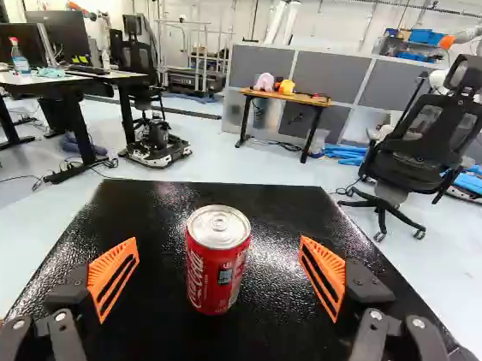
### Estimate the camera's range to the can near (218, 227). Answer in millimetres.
175 mm.

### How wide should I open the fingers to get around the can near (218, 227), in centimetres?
5.2 cm.

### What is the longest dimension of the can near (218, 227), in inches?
4.4 in.

